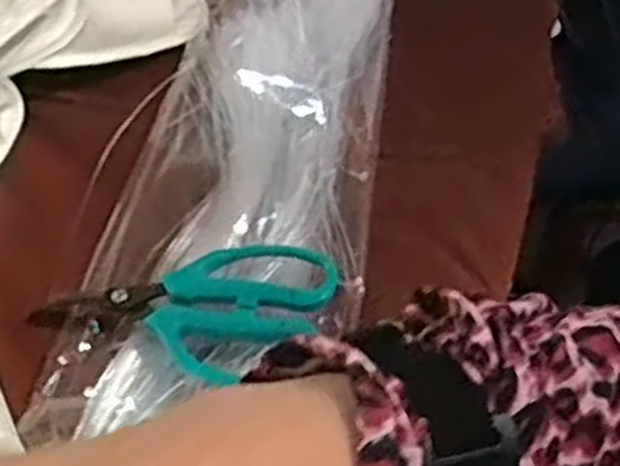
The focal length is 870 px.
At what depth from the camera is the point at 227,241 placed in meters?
0.459

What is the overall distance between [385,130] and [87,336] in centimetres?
20.7

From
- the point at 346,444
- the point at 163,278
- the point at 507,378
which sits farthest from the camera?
the point at 163,278

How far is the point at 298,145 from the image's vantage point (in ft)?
1.653

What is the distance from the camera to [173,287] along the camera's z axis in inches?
17.00

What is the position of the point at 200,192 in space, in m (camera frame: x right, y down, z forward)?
(-0.059, -0.021, 0.489)

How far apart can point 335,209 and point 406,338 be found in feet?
0.673

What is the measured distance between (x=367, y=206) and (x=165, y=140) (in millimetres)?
133

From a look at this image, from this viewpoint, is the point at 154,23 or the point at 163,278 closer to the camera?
the point at 163,278

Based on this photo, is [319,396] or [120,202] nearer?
[319,396]

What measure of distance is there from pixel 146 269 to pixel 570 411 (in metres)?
0.262

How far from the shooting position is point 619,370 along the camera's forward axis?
259mm

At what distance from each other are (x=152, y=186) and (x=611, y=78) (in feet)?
1.976

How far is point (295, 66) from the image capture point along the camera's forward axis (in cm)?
54.3

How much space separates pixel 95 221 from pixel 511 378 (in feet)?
0.986

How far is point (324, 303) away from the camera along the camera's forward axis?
42.7 centimetres

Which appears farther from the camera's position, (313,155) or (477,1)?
(477,1)

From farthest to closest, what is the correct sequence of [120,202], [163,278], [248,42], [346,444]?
[248,42], [120,202], [163,278], [346,444]

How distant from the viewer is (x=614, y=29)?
0.887 metres

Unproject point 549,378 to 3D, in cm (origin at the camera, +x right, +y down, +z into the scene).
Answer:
(7.1, 4.3, 25.0)

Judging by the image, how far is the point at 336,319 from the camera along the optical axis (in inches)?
16.56

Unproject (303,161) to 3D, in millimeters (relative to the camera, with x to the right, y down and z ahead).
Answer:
(-3, -39, 496)

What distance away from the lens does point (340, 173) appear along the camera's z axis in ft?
1.603
